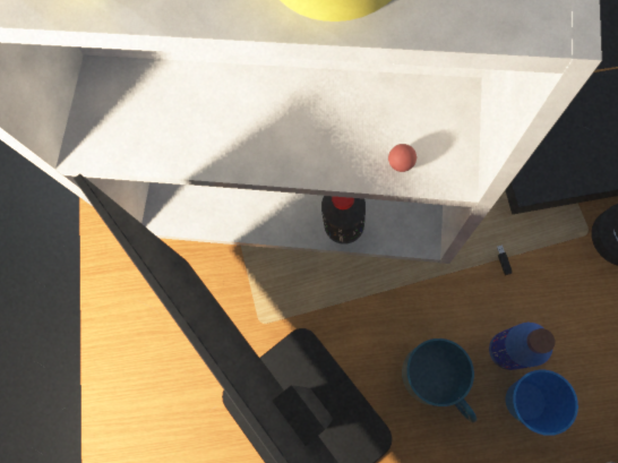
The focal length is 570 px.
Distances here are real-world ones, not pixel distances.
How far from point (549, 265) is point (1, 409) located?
1.392m

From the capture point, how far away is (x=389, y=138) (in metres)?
0.633

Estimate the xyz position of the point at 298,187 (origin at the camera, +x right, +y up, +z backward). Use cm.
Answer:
(-1.2, 4.9, -62.5)

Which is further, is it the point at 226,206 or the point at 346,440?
the point at 226,206

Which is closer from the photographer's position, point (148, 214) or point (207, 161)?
point (207, 161)

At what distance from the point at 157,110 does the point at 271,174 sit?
160mm

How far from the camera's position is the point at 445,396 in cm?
82.2

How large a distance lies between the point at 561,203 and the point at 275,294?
1.533 ft

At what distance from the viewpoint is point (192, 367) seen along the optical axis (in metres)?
0.864

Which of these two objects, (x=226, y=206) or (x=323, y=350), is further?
(x=226, y=206)

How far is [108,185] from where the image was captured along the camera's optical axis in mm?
787

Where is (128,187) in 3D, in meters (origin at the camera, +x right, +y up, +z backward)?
(-0.272, 0.067, -0.854)

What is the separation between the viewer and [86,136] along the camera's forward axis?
66.1 cm

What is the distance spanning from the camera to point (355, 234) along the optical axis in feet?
2.790

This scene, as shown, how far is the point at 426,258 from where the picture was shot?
34.09 inches

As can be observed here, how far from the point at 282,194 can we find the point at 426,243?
241mm

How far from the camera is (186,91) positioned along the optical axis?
2.194 ft
